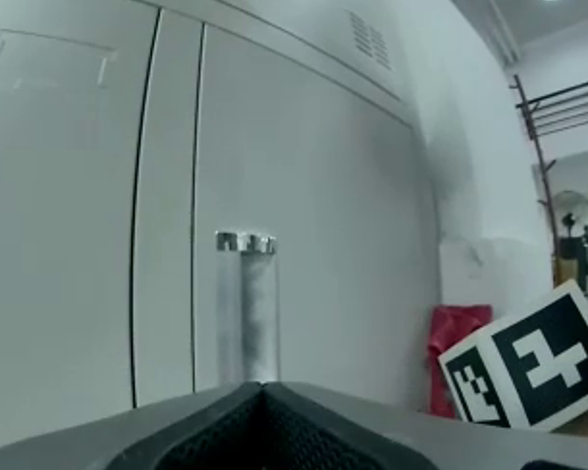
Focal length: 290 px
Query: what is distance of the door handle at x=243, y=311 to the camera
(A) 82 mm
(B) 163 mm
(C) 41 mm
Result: (B) 163 mm
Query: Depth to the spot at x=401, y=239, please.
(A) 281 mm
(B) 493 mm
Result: (A) 281 mm
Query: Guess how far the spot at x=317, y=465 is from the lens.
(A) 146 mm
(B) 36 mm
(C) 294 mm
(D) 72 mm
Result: (D) 72 mm
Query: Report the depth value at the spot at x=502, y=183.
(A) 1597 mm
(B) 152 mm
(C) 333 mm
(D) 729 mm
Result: (C) 333 mm
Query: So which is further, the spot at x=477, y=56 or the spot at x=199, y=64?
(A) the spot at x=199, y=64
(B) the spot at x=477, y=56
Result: (B) the spot at x=477, y=56
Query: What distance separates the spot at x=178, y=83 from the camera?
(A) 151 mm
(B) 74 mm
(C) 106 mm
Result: (A) 151 mm
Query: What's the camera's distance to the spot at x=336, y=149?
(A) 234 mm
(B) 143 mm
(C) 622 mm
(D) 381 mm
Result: (A) 234 mm
